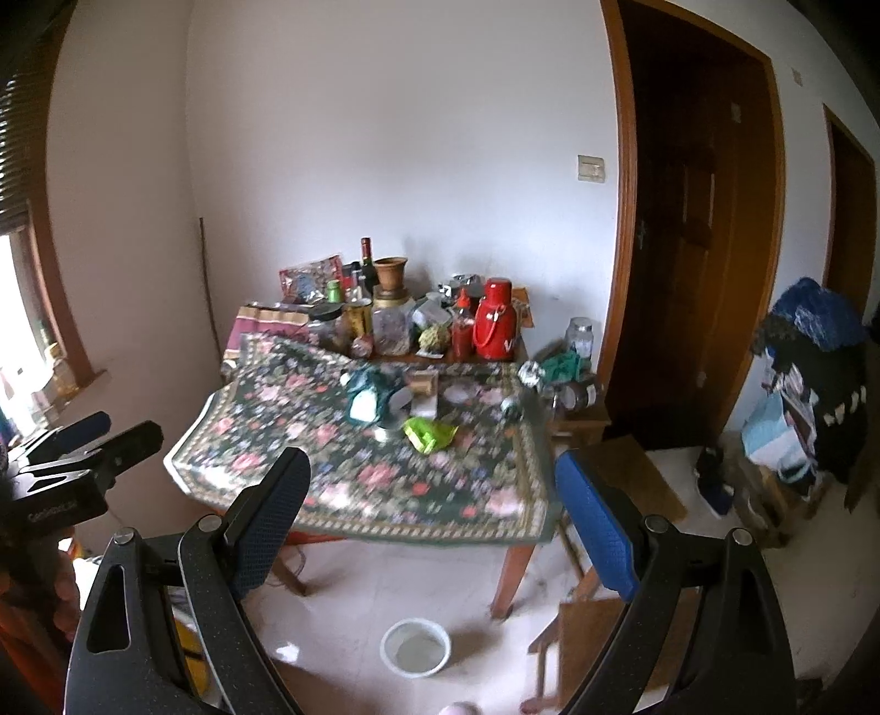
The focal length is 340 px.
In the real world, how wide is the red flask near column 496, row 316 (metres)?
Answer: Around 0.098 m.
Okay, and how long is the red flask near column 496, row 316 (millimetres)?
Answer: Around 193 mm.
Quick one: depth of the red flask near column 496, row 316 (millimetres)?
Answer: Around 744 mm.
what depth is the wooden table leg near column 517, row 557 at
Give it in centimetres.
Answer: Around 57.1 cm.
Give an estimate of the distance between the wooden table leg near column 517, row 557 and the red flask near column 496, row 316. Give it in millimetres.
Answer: Around 516 mm.
